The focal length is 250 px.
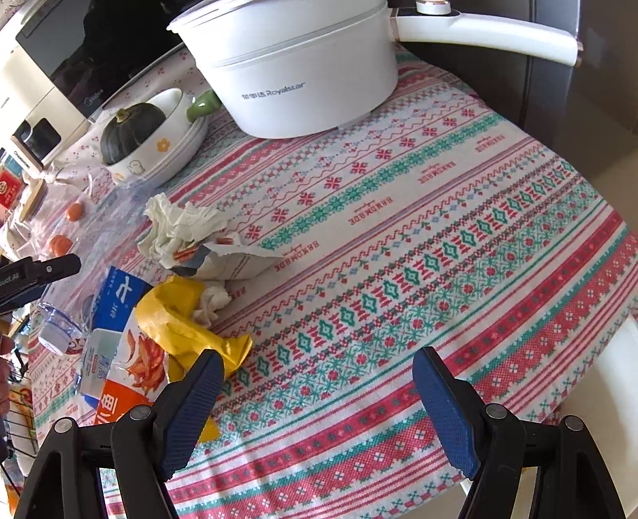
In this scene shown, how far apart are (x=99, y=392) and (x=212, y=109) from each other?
34.8 cm

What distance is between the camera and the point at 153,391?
18.8cm

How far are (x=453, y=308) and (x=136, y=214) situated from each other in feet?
1.366

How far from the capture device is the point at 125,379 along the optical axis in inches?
7.18

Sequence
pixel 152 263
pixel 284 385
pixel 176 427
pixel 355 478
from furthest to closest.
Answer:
pixel 152 263 → pixel 284 385 → pixel 355 478 → pixel 176 427

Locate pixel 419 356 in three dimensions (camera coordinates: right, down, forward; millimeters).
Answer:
(42, 37, 106)

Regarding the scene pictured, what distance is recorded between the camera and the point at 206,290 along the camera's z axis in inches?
8.30

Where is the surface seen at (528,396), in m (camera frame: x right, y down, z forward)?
(0.139, 0.086, 0.132)

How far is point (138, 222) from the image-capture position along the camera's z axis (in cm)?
33.9

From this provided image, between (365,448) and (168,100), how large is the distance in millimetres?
468

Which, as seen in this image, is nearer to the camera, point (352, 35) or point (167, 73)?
point (352, 35)

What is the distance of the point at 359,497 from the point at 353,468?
22 mm

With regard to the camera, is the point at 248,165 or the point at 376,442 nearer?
the point at 376,442

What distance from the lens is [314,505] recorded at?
0.141m

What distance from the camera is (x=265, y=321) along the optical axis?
215mm

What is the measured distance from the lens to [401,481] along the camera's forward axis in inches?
5.30

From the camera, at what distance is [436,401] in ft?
0.286

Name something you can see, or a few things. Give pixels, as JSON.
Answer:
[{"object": "microwave", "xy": [80, 52]}]
